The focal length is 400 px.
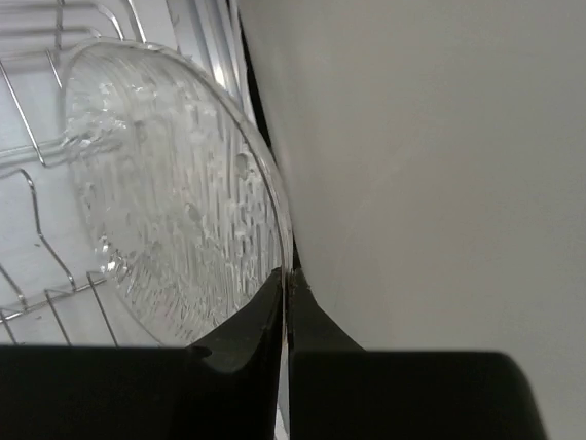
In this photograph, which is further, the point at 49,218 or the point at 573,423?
the point at 49,218

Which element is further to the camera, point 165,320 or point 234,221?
point 165,320

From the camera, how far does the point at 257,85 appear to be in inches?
18.24

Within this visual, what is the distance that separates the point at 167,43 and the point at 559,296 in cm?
37.2

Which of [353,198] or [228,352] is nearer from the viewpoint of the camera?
[228,352]

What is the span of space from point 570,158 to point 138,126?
234mm

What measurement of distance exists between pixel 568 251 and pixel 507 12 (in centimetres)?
15.0

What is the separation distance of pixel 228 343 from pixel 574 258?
0.821ft

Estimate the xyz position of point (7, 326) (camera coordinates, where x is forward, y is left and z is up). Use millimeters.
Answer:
(307, 217, -81)

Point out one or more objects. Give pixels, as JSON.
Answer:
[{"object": "rack wires", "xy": [35, 209]}]

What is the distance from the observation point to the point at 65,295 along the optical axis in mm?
328

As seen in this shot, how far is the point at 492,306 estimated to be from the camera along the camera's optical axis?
301mm

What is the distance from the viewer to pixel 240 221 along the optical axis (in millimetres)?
159

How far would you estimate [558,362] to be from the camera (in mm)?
271

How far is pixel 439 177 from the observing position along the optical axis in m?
0.306

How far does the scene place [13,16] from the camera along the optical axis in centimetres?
30.2

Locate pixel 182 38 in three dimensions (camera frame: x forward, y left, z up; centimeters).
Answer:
(37.8, 10.2, 16.8)

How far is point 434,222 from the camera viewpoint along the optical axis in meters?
0.321
